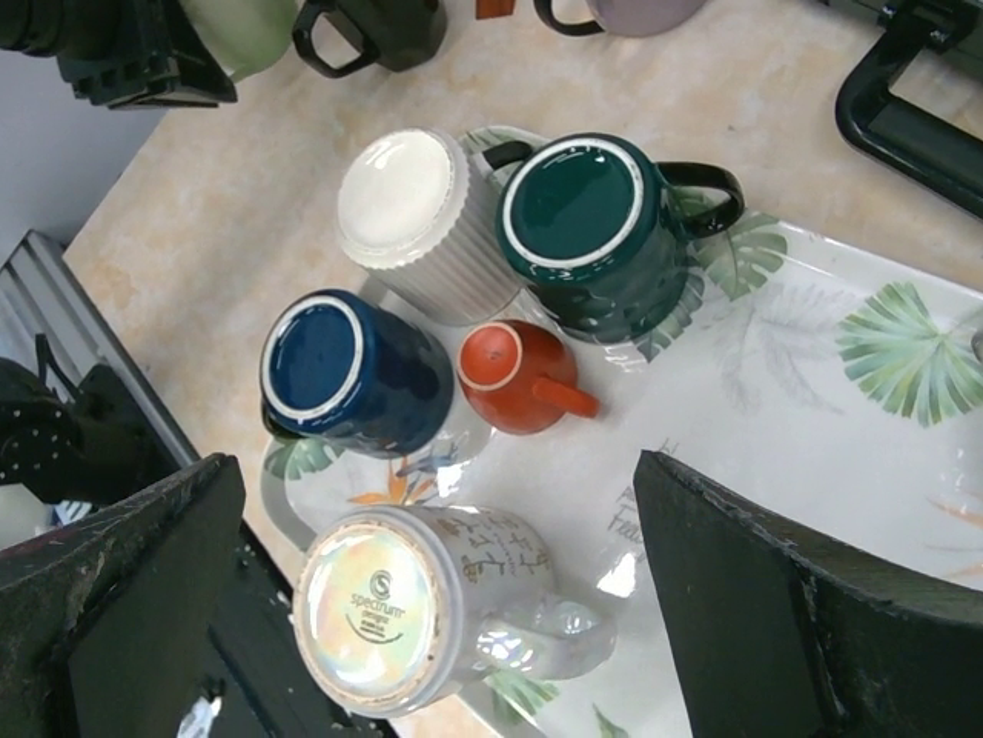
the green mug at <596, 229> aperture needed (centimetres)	11
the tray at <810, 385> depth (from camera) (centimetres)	33
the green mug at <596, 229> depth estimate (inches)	12
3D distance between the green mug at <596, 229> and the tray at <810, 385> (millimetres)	137
